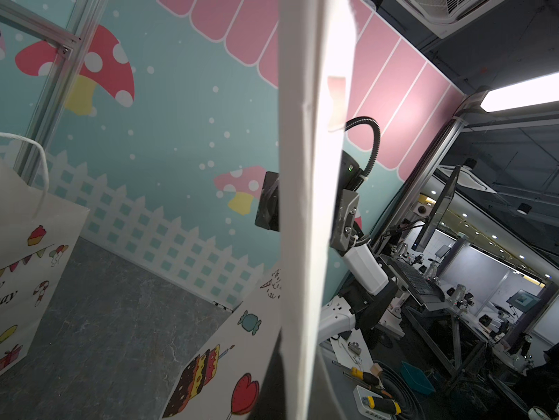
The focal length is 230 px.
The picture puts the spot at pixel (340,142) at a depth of 7.7 cm.
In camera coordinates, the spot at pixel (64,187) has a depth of 73.2 cm.
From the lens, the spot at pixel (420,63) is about 65.9 cm away.
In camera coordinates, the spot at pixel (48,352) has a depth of 43.3 cm.
